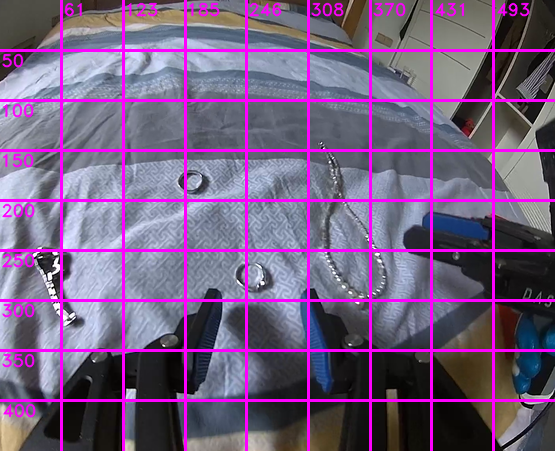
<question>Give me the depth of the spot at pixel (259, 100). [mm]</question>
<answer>297</answer>
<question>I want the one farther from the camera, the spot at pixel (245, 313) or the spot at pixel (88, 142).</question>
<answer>spot at pixel (88, 142)</answer>
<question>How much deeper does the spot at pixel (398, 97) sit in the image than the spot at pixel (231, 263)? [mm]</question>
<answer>380</answer>
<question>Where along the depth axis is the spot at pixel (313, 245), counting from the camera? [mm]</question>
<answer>175</answer>
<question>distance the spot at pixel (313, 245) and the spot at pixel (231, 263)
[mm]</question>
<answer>62</answer>
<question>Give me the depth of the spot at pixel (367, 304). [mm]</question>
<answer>157</answer>
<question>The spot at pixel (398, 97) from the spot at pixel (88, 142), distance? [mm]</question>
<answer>677</answer>
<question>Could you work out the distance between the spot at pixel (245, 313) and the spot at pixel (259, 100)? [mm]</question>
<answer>275</answer>
